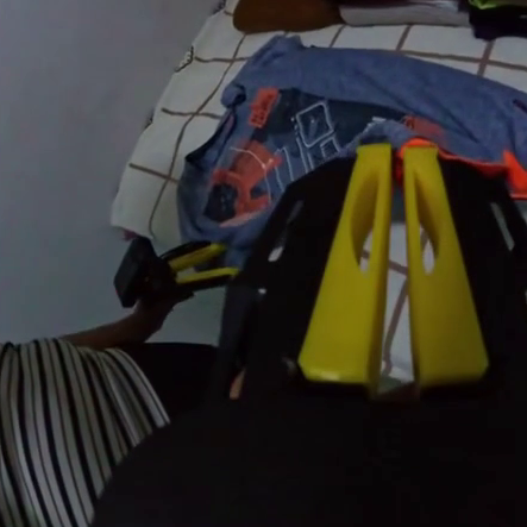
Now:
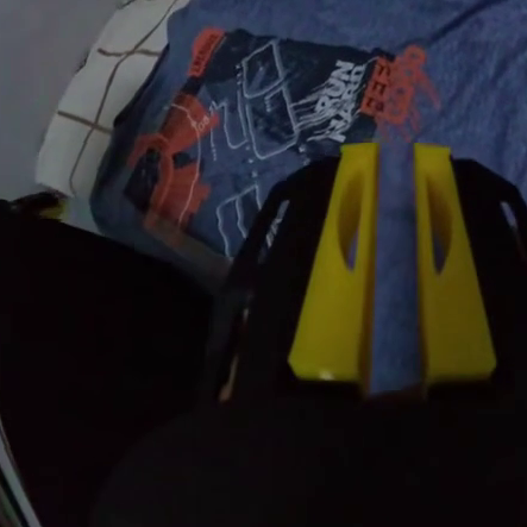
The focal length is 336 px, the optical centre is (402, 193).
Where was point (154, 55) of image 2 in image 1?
[216, 117]
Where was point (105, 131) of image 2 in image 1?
[179, 181]
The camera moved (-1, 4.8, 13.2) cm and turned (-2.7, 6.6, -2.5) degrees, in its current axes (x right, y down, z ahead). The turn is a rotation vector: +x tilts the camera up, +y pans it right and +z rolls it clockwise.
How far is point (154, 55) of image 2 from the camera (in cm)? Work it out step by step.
In image 1: (216, 117)
Lens distortion: too large to triangulate
Depth by eye ≈ 56.3 cm
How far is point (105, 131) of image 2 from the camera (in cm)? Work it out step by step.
In image 1: (179, 181)
Lens distortion: too large to triangulate
Depth by eye ≈ 53.6 cm
